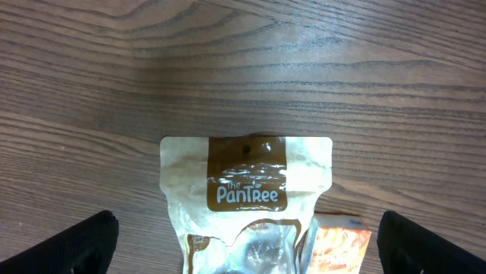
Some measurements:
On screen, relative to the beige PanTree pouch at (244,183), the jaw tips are lower.
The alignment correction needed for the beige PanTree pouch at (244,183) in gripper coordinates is 0.1 cm right and 5.7 cm down.
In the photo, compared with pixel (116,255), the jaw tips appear higher.
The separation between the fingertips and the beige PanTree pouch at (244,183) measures 11.7 cm.
